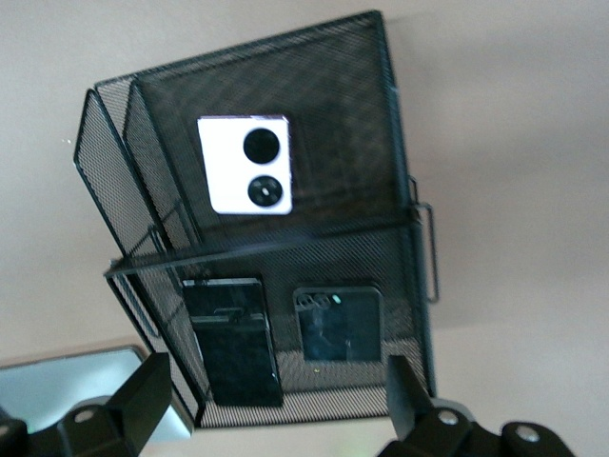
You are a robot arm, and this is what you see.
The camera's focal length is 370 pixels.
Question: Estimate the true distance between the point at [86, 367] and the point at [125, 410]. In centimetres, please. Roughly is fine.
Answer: about 57 centimetres

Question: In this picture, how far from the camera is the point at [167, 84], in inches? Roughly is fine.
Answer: about 15 inches

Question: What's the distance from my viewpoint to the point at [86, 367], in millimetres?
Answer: about 572 millimetres

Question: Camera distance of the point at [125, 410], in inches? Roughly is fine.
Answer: about 4 inches

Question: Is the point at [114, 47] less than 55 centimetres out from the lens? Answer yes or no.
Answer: yes

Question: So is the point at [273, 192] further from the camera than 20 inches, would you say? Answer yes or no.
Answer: no

